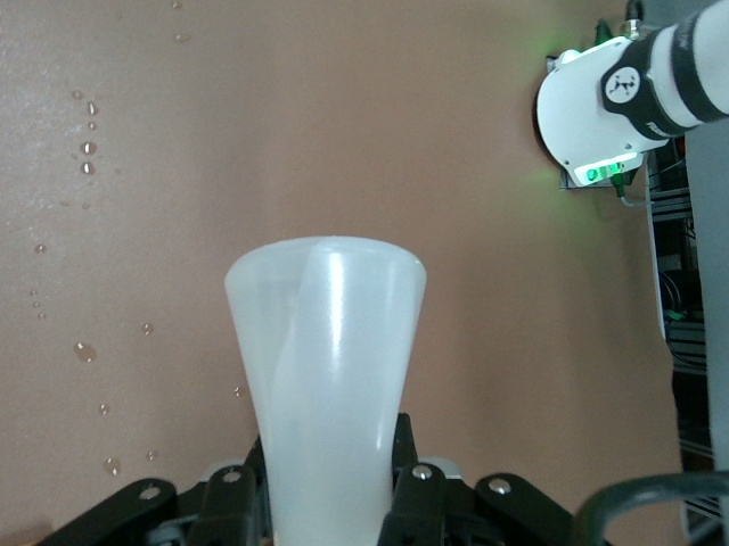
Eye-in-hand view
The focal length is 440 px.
Compare the depth of the point at (615,149) and the point at (26,52); which is closer to the camera? Use a full sentence.

Of the point at (615,149) and the point at (26,52), the camera is closer to the point at (26,52).

From where this photo was taken, how far away is the point at (219,242) in cm? Use a full sentence.

The depth of the point at (219,242) is 40cm.

Could you estimate how far the point at (254,239) is from the camera in cm? Use a full sentence.

The distance from the camera to the point at (254,239) is 41cm.

Distance of the point at (319,261) from the lens in cm? Use a full sentence.

From the look of it, the point at (319,261) is 12cm from the camera.

I want to know how far the point at (497,519) is from the camera. Measure in cm. Use a full sentence.

From where the picture was taken, the point at (497,519) is about 10cm away.

